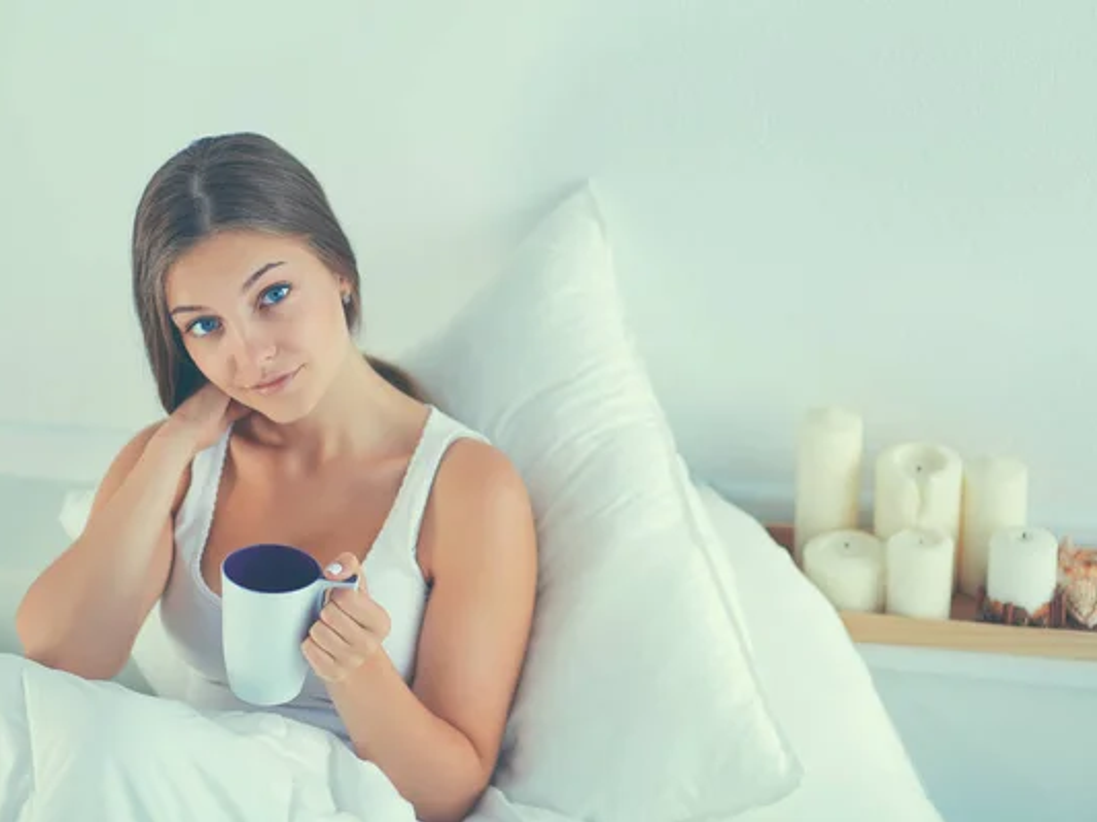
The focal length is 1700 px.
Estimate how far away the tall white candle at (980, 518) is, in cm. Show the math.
Edge pixels: (987, 455), (978, 594)
True size ≈ 14.1 cm
Size in pixels = √((987 − 978)² + (594 − 455)²) = 139 px
Distance = focal length × true size / size in pixels = 1700 × 14.1 / 139 = 172.4 cm
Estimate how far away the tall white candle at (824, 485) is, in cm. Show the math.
Edge pixels: (809, 411), (799, 564)
True size ≈ 15.6 cm
Size in pixels = √((809 − 799)² + (564 − 411)²) = 153 px
Distance = focal length × true size / size in pixels = 1700 × 15.6 / 153 = 173.3 cm
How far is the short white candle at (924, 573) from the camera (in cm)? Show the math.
Edge pixels: (919, 527), (920, 618)
True size ≈ 9.1 cm
Size in pixels = √((920 − 919)² + (618 − 527)²) = 91 px
Distance = focal length × true size / size in pixels = 1700 × 9.1 / 91 = 170.0 cm
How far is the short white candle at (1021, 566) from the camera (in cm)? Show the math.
Edge pixels: (1030, 527), (1030, 617)
True size ≈ 8.7 cm
Size in pixels = 617 − 527 = 90 px
Distance = focal length × true size / size in pixels = 1700 × 8.7 / 90 = 164.3 cm
